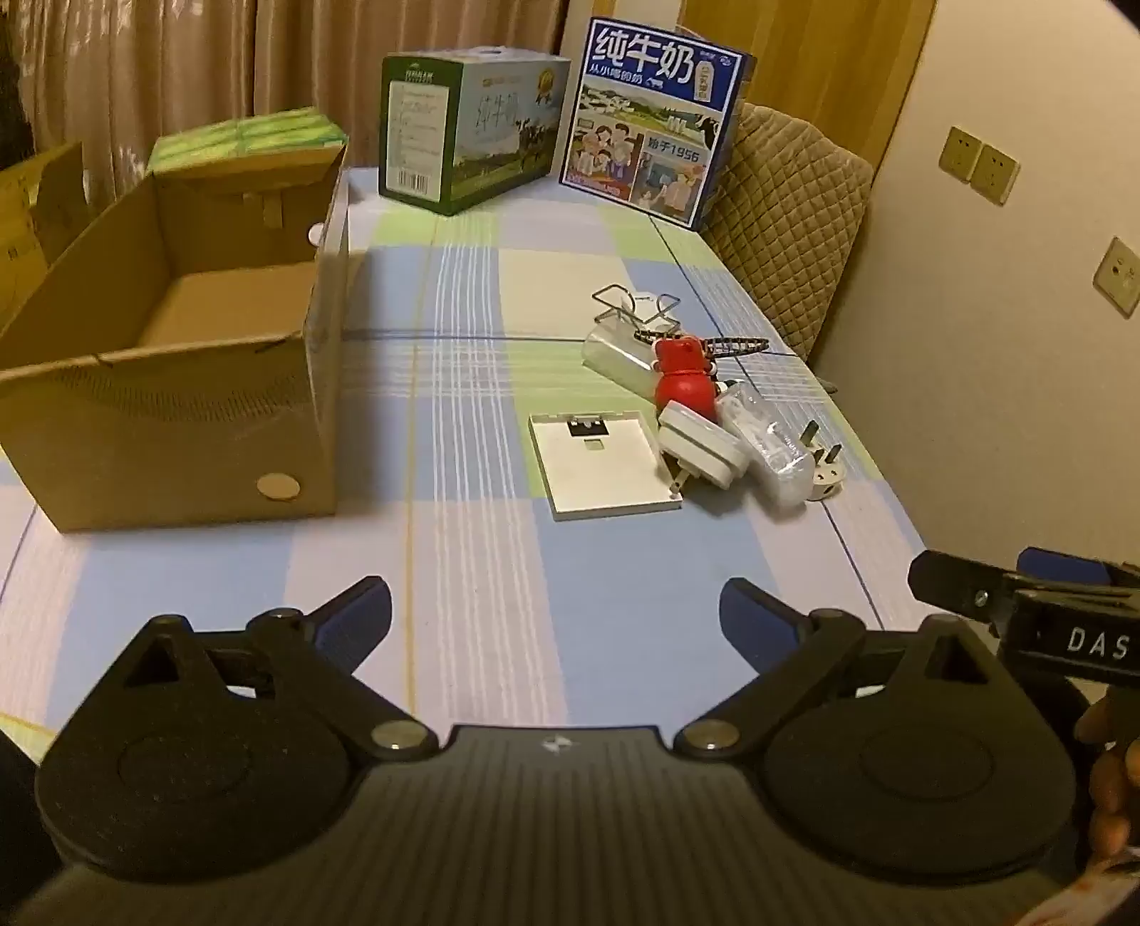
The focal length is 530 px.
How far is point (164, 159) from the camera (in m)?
0.451
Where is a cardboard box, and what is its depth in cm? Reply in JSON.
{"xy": [469, 123], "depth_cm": 53.5}
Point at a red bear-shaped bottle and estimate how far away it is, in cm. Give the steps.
Pixel: (682, 365)
Edge pixels: (660, 378), (711, 378)
Size in the image = 711 - 660 = 51 px
Physical size ≈ 3.9 cm
Distance from the camera = focal length * physical size / size in the image = 530 * 3.9 / 51 = 40.5 cm
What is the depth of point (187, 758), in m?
0.046
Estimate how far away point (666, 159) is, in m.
0.652
